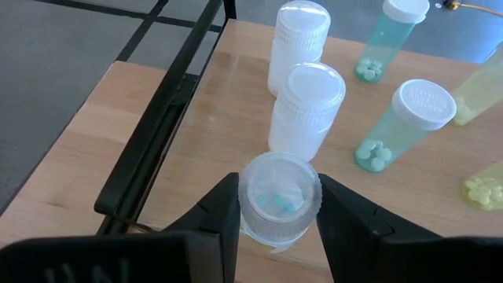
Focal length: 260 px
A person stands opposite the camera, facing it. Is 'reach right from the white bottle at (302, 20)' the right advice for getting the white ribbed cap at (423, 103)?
No.
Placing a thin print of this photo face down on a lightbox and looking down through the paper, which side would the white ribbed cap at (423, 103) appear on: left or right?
Left.
